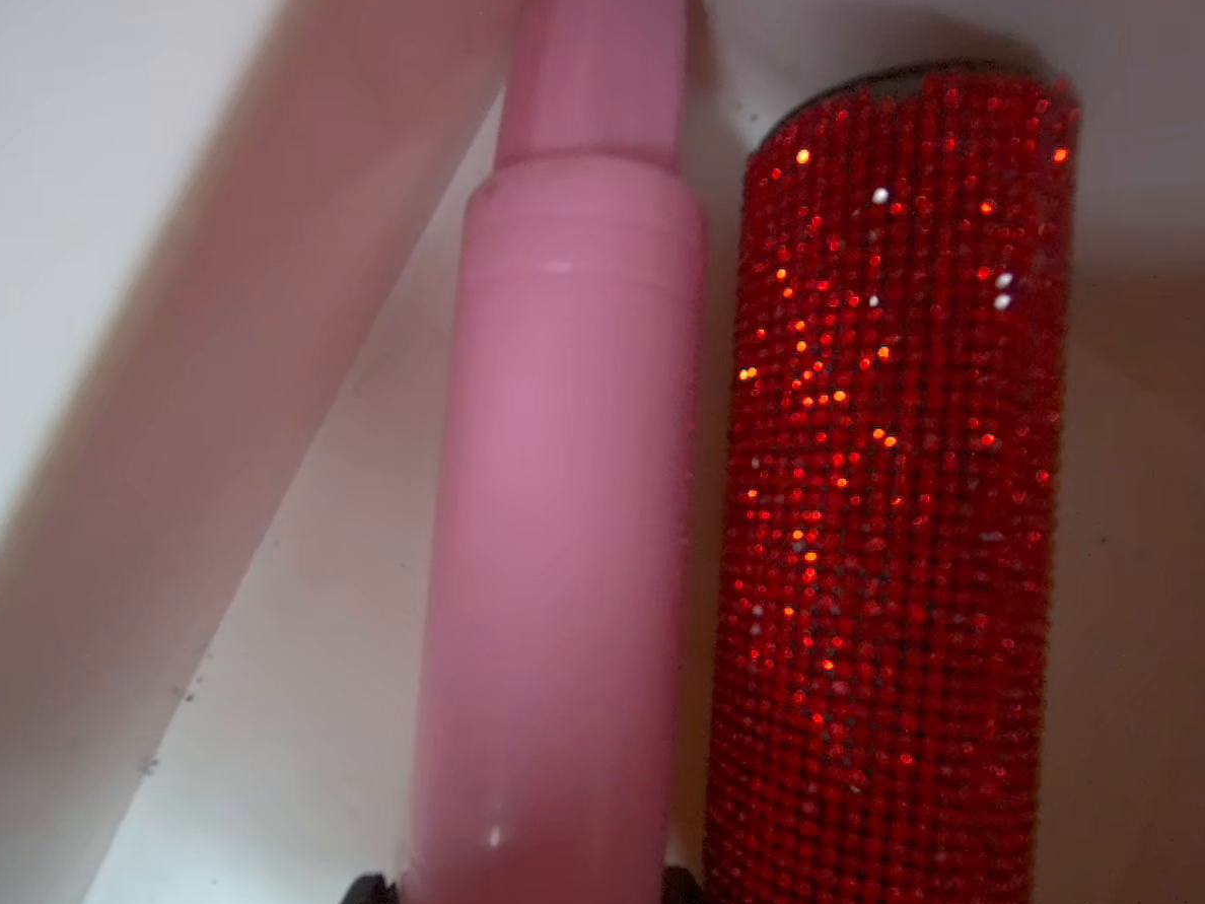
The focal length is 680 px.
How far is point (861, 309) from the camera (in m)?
0.074
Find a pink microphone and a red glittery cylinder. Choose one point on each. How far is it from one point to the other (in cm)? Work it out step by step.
Pink microphone: pixel (567, 507), depth ≈ 7.2 cm
Red glittery cylinder: pixel (895, 557), depth ≈ 7.2 cm
Gap in the image plane ≈ 3.5 cm
Depth gap = 7.2 - 7.2 = 0.0 cm
Total distance = √(gap in the image plane² + depth gap²) = √(3.5² + 0.0²) = 3.5 cm
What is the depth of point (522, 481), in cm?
7.2
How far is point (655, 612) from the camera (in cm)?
7.6
